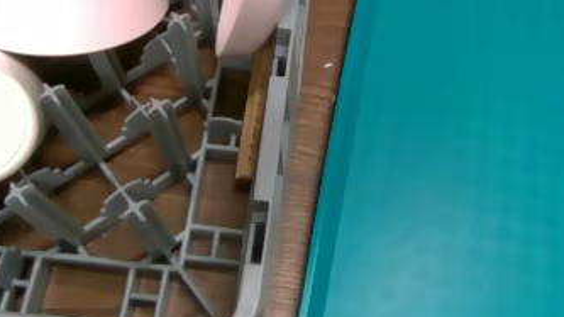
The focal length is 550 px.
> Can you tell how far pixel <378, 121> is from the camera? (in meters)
It's 0.381 m away.
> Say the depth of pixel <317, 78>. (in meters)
Approximately 0.395 m.
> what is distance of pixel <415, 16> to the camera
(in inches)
16.4 in or so.
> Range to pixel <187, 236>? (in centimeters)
Around 32.9 cm.
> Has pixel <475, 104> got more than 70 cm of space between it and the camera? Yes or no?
No.
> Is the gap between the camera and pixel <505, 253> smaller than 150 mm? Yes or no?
No.
